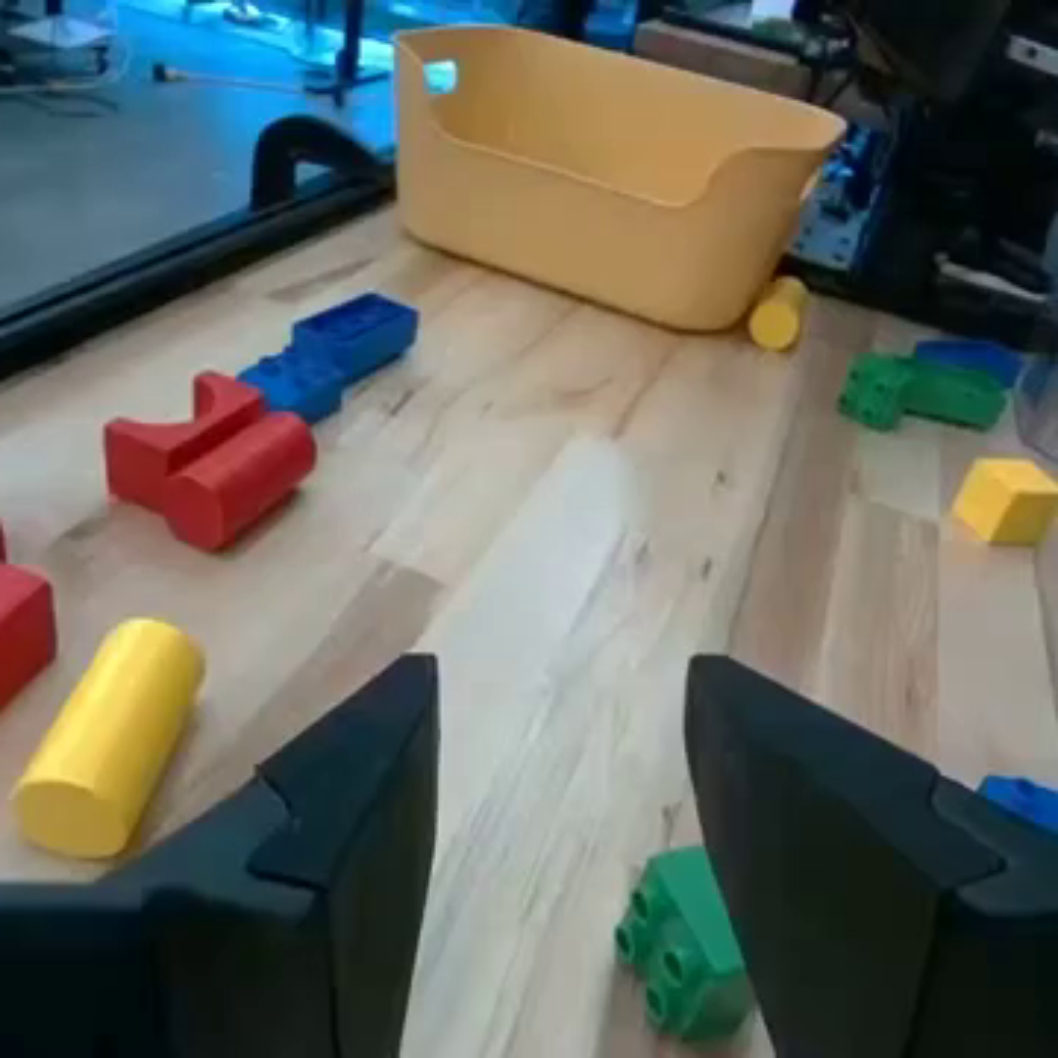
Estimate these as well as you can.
- real length of the yellow block at (101, 759): 6.4 cm.
- measured distance the green block at (677, 944) to the yellow block at (101, 759): 14.6 cm.
- the yellow block at (101, 759) est. width: 2.9 cm.
- depth reading for the yellow block at (101, 759): 23.4 cm.
